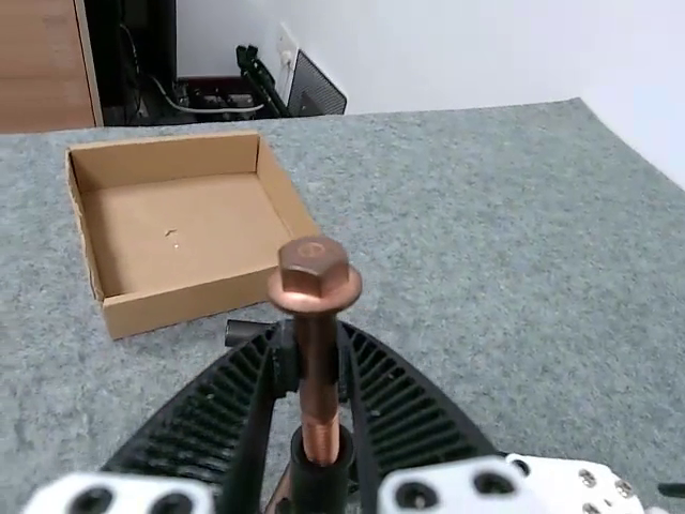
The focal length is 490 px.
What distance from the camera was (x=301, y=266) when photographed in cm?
11.1

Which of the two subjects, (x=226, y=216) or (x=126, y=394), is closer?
(x=126, y=394)

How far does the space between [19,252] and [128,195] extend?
0.092 meters

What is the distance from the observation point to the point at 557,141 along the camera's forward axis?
23.45 inches

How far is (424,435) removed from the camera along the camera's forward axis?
0.297 ft

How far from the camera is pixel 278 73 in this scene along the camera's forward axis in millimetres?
1533

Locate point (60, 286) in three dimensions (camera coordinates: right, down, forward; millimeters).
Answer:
(-199, 25, 362)

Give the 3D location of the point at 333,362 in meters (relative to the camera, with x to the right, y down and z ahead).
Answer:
(0.001, 0.029, 0.126)

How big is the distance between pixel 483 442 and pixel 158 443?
0.191 ft

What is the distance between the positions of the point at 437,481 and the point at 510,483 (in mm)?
11

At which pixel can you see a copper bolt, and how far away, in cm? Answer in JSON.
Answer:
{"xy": [314, 281], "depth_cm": 11.0}

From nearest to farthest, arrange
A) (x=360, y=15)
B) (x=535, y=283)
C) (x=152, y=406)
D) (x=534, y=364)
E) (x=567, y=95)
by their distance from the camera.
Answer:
(x=152, y=406) < (x=534, y=364) < (x=535, y=283) < (x=567, y=95) < (x=360, y=15)

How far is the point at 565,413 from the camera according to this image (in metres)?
0.331

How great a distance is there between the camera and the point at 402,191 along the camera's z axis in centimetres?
49.2

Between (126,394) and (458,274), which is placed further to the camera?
(458,274)

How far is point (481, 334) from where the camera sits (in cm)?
37.2

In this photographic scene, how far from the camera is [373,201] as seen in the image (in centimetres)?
47.6

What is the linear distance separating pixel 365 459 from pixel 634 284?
0.430 meters
